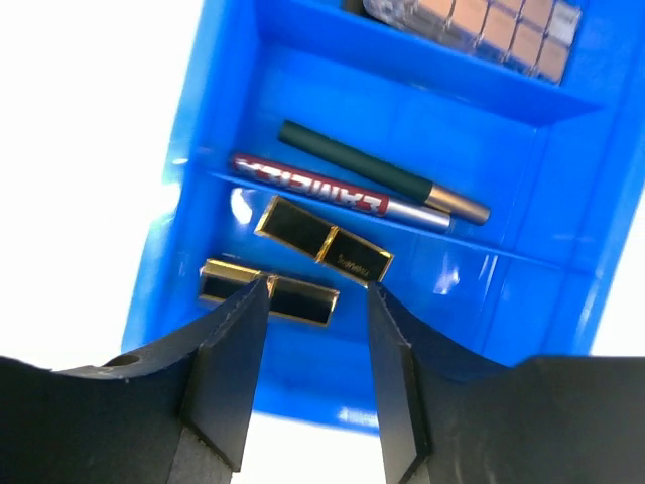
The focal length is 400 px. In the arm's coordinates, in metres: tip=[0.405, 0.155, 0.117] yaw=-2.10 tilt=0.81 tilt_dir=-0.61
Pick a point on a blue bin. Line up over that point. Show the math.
Blue bin: at (514, 286)
Going straight down, the gripper lands at: (310, 261)
Offset right in the picture ≈ 0.119 m
Offset up in the picture ≈ -0.014 m
Picture right, in the arm's axes = (cos(yaw), sin(yaw)) = (cos(-2.10), sin(-2.10)) = (-0.505, -0.863)
Picture up, in the arm's axes = (-sin(yaw), cos(yaw)) = (0.863, -0.505)
Move = offset right × picture right + offset up × picture up = 0.119 × (-0.505, -0.863) + (-0.014) × (0.863, -0.505) = (-0.072, -0.096) m
Target = tip + move = (0.405, 0.155) + (-0.072, -0.096) = (0.333, 0.059) m
Distance to move = √((-0.072)² + (-0.096)²) = 0.120 m
Lined up already (within 0.02 m)? 0.120 ≥ 0.02, so no
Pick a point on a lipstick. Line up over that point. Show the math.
Lipstick: at (280, 175)
Going straight down, the gripper lands at: (310, 261)
Offset right in the picture ≈ -0.017 m
Offset up in the picture ≈ 0.050 m
Picture right, in the arm's axes = (cos(yaw), sin(yaw)) = (cos(-2.10), sin(-2.10)) = (-0.505, -0.863)
Picture up, in the arm's axes = (-sin(yaw), cos(yaw)) = (0.863, -0.505)
Move = offset right × picture right + offset up × picture up = -0.017 × (-0.505, -0.863) + 0.050 × (0.863, -0.505) = (0.052, -0.011) m
Target = tip + move = (0.405, 0.155) + (0.052, -0.011) = (0.457, 0.144) m
Distance to move = √(0.052² + (-0.011)²) = 0.053 m
Lined up already (within 0.02 m)? 0.053 ≥ 0.02, so no
